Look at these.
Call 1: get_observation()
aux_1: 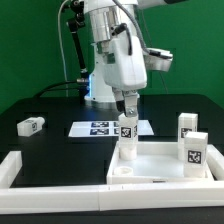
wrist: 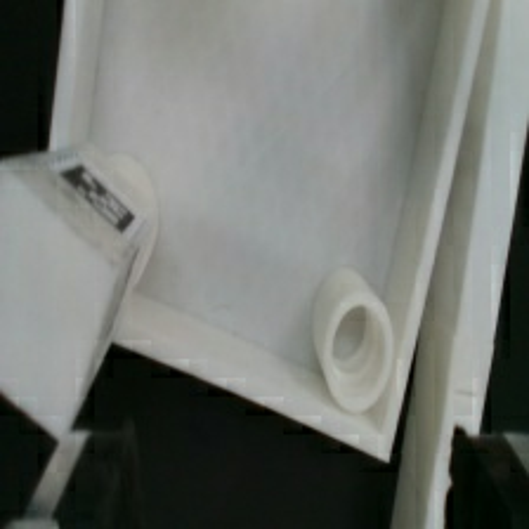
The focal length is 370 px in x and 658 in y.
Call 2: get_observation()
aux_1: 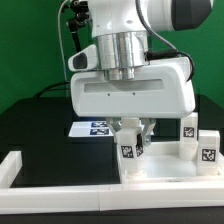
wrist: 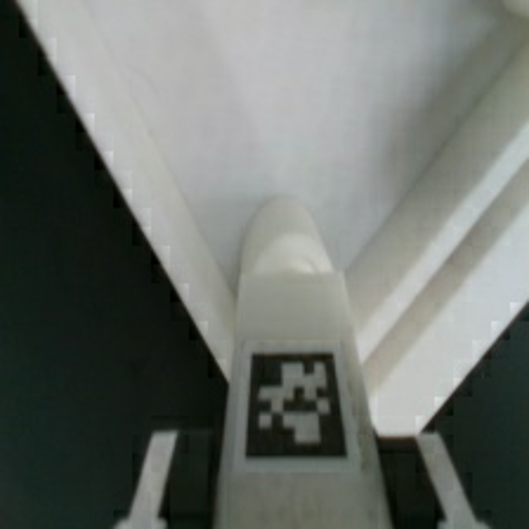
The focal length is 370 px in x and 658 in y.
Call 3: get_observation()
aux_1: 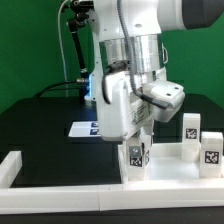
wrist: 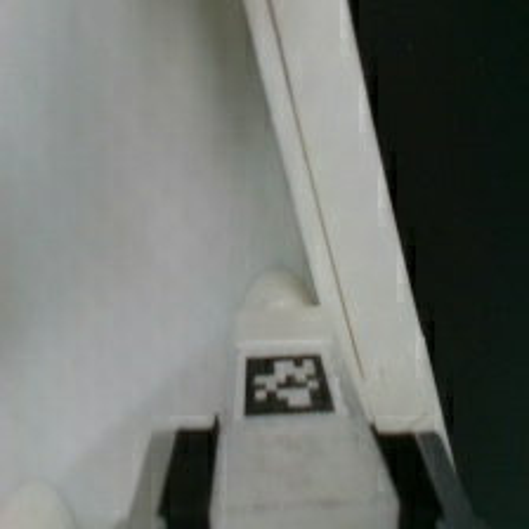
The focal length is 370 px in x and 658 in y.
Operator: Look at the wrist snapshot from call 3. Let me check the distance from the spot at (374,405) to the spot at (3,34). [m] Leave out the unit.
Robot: 0.155
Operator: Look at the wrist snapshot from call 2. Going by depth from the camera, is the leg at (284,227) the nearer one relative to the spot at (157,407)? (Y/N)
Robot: Y
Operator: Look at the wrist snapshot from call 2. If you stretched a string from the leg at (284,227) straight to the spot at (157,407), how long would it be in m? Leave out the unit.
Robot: 0.071
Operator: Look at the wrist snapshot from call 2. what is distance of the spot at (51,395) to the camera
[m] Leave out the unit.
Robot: 0.152
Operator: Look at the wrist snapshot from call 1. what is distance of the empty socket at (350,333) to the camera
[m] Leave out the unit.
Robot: 0.190
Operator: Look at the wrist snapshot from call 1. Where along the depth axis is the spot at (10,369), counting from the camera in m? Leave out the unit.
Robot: 0.095
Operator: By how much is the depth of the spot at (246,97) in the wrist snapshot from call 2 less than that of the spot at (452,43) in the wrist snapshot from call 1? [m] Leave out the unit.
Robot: 0.031
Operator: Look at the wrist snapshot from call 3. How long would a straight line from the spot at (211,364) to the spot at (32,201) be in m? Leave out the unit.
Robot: 0.079
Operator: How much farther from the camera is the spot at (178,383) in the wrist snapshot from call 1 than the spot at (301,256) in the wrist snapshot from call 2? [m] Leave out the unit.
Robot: 0.062
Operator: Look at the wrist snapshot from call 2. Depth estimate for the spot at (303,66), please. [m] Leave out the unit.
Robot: 0.139
